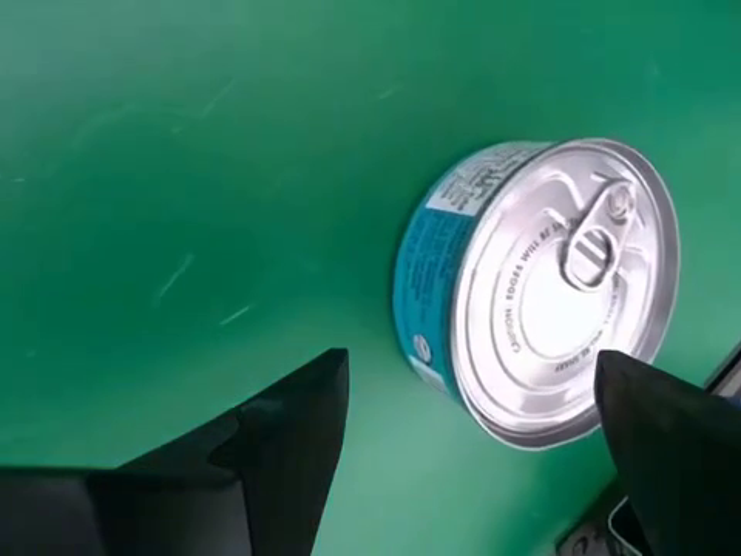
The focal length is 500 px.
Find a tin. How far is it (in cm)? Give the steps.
Location: (536, 271)
Edge pixels: (444, 392), (639, 154)
Size in the image = sqrt((639 - 444)**2 + (392 - 154)**2) = 308 px
Physical size ~ 8.7 cm
Depth = focal length * physical size / size in the image = 500 * 8.7 / 308 = 14.1 cm
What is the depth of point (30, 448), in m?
0.105
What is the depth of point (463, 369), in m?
0.126
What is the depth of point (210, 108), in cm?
10.6
